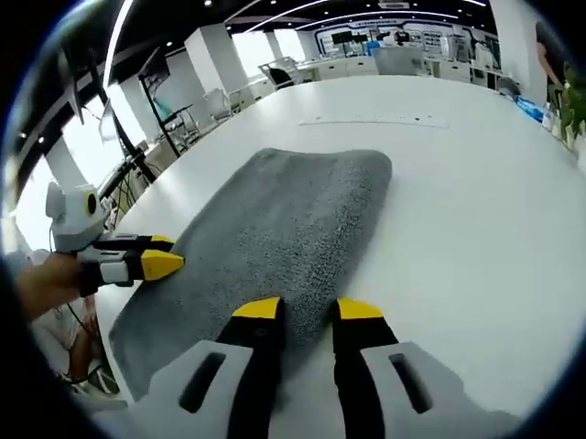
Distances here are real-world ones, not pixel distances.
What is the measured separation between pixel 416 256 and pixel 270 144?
1.014 ft

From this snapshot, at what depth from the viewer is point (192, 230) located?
0.196 meters

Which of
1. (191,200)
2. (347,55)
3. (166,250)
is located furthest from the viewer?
(347,55)

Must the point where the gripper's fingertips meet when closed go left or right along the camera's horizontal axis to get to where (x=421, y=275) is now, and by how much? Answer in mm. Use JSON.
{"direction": "right", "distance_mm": 74}

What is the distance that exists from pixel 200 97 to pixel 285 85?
307.6cm

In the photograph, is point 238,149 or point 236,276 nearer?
point 236,276

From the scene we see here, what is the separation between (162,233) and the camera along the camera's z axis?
25.6cm

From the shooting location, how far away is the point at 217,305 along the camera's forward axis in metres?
0.128

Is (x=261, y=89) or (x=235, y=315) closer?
(x=235, y=315)

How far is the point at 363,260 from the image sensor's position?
13.9 centimetres

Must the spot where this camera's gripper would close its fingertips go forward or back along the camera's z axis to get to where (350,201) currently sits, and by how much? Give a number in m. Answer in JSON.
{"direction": "forward", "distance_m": 0.024}

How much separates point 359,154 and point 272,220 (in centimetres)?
10.8

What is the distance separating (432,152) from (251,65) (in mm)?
5641

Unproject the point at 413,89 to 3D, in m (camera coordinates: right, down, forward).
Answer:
(0.330, -0.373, 0.418)

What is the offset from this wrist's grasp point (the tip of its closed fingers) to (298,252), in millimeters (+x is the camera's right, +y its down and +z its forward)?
(-15, -27, 10)

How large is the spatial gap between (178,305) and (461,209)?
0.275 m

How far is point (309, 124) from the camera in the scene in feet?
1.177

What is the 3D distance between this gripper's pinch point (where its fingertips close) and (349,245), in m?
0.040

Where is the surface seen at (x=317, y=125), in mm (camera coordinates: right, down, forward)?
(28, -171, 346)

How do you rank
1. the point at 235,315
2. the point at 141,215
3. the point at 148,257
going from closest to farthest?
the point at 235,315
the point at 148,257
the point at 141,215

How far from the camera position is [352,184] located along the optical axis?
16.0cm

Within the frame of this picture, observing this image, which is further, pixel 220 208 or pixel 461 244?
pixel 220 208

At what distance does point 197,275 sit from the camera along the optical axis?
0.501 feet

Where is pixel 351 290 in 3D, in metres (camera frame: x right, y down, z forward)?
(0.034, 0.054, 0.126)

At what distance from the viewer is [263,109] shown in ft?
2.026

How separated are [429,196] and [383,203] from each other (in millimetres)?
54

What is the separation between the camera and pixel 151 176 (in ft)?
2.100
